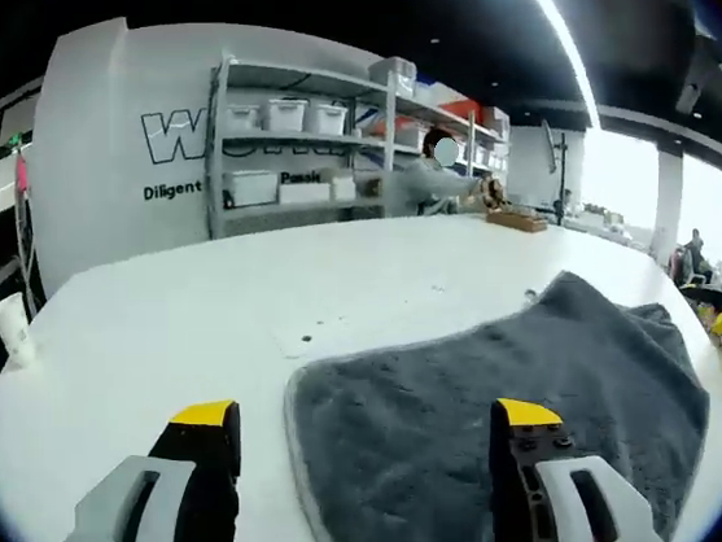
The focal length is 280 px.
Pixel (171, 118) is at a depth of 161.9 cm.
The distance between the lens and pixel (323, 87) is 215.8 cm.
The estimated depth of pixel (174, 440) from the camera is 6.8 cm.
Seen from the camera, pixel (243, 188) lies at a depth of 190.3 cm.
The camera's distance to pixel (363, 450) is greater than its distance to pixel (332, 486) by 2.7 cm.
The z-distance from the camera to pixel (408, 366) is 22.9 cm.
As the crow flies, pixel (363, 450) to pixel (171, 118) is 256.8 cm.
The segment joining pixel (174, 440) and pixel (243, 188) has a length of 213.1 cm.
